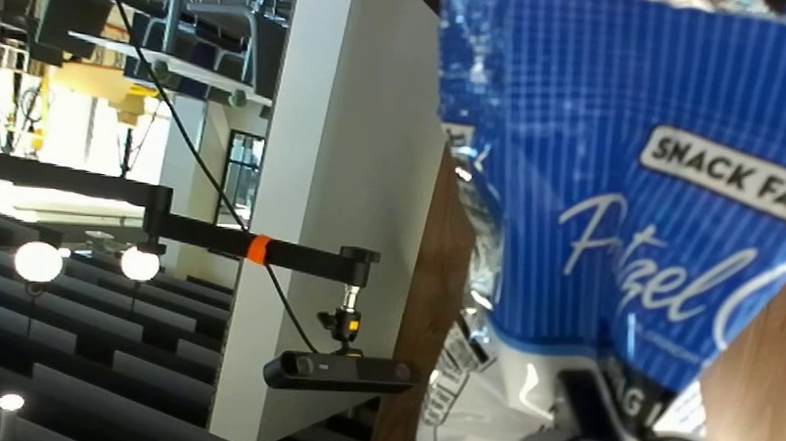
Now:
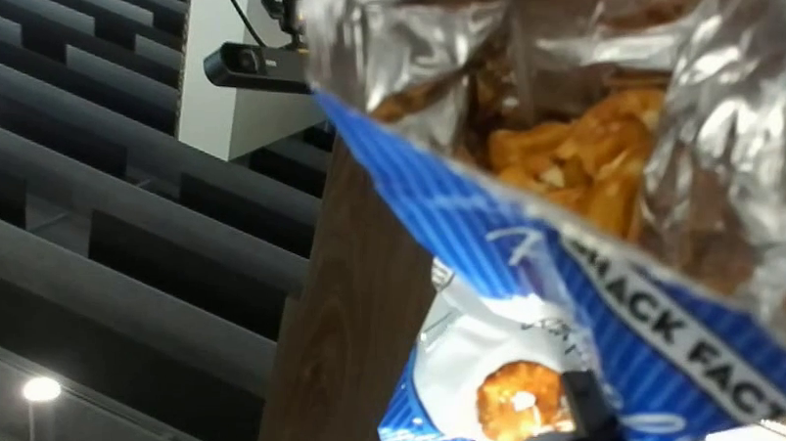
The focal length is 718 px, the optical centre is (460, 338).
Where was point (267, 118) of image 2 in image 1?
[295, 411]
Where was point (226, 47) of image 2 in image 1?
[285, 355]
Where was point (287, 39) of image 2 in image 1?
[337, 346]
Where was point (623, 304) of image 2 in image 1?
moved
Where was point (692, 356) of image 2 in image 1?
moved
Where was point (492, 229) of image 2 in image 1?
moved
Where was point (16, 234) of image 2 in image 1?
out of view
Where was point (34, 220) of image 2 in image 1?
out of view
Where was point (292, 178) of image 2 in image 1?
out of view
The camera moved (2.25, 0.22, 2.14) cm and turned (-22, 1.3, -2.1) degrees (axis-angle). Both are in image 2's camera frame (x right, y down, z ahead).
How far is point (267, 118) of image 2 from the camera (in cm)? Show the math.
Match in image 1: (295, 411)
Lens distortion: small
With the camera's turn undone = (295, 411) rotated by (22, -1.3, 2.1) degrees = (274, 122)
Parallax in x = 274 − 267 = 7 px, too small to triangulate
Estimated depth ≈ 401.4 cm
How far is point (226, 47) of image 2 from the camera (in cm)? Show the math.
Match in image 1: (285, 355)
Lens distortion: small
With the camera's turn undone = (285, 355) rotated by (22, -1.3, 2.1) degrees = (259, 59)
Parallax in x = 259 − 226 = 33 px
Pixels from centre = 259 − 460 = -201 px
Depth = (focal length × move right − pixels from centre × move ahead) ÷ parallax = (718 × 2.25 − (-201) × 2.14) ÷ 33 = (1615.5 − (-430.14)) ÷ 33 = 2045.64 ÷ 33 = 62.0 cm
